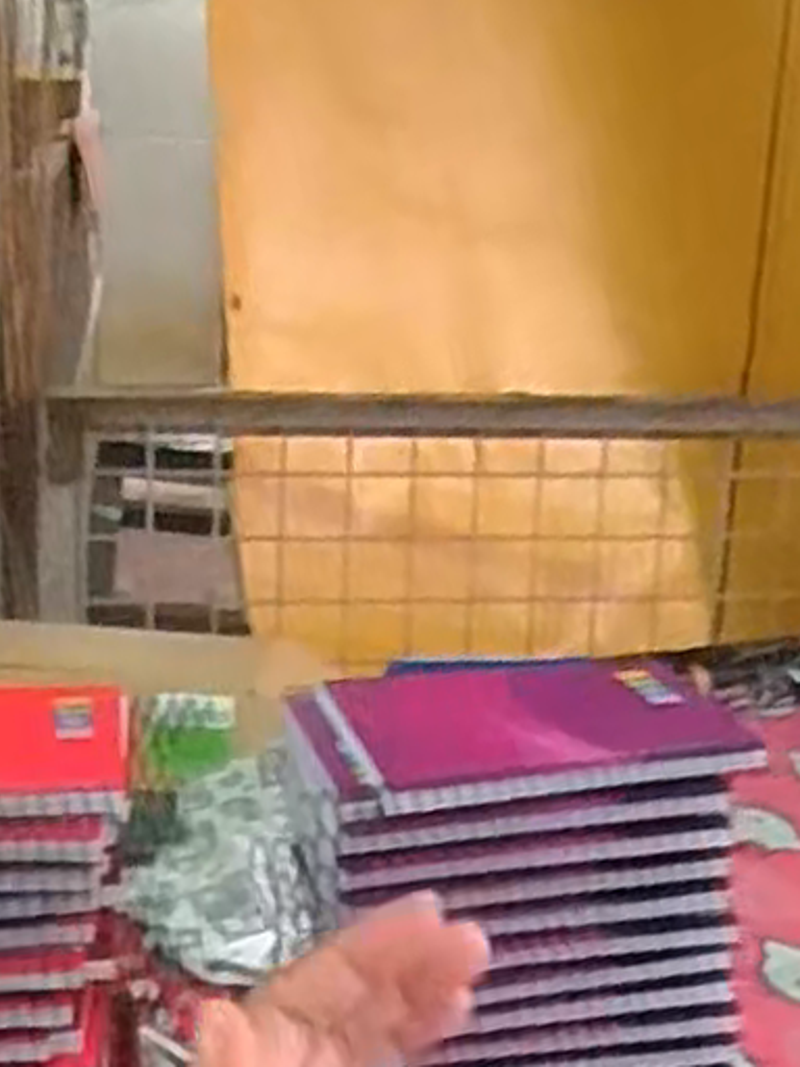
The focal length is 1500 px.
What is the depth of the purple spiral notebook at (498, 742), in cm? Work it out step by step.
Endpoints: (304, 764), (731, 708)
Real span ~ 14.8 cm
Span in the image = sqrt((731 - 304)**2 + (764 - 708)**2) = 431 px
Depth = focal length * real span / span in the image = 1500 * 14.8 / 431 = 51.5 cm
